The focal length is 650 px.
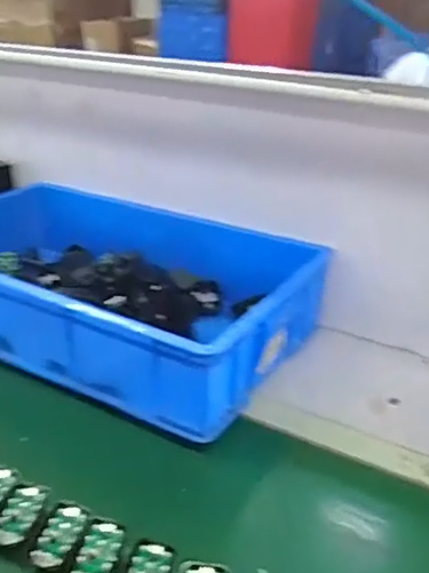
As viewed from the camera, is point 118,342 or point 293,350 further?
point 293,350

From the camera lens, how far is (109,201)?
1.225 metres

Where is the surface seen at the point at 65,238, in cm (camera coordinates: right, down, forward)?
(-29.5, -9.5, 127.2)

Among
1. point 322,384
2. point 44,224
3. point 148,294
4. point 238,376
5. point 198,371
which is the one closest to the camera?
point 198,371

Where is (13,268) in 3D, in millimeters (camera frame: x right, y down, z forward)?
(-381, -35, 1209)

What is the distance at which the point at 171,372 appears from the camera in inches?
31.10

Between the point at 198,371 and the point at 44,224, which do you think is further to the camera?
the point at 44,224

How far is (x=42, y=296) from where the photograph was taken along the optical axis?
0.871 m

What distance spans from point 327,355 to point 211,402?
0.899 feet

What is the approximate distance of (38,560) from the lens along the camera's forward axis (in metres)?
0.637

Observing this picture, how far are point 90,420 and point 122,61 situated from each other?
655mm

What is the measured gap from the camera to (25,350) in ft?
3.059

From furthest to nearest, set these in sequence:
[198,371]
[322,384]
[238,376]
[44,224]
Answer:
1. [44,224]
2. [322,384]
3. [238,376]
4. [198,371]

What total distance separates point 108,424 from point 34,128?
2.475 feet

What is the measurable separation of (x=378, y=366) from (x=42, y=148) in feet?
2.735

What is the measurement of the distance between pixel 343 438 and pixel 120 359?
0.312 m

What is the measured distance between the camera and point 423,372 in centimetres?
96.1

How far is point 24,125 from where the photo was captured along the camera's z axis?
1.375m

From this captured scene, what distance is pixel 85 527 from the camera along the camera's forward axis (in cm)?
66.6

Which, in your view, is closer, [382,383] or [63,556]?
[63,556]

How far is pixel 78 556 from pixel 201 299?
1.913 feet

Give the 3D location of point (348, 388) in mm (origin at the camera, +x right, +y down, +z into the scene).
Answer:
(190, 145, 940)

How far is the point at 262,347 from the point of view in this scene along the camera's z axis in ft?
2.911
